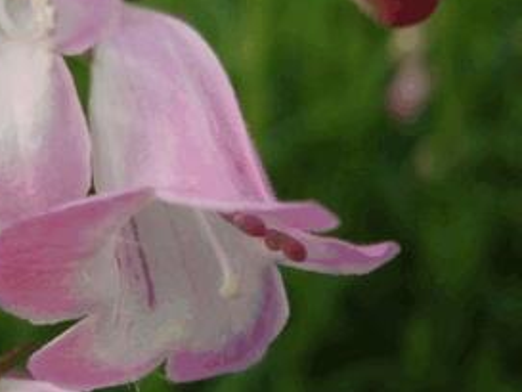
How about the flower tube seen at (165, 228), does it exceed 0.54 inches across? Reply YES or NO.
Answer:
YES.
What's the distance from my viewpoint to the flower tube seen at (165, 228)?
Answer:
Approx. 8 inches.
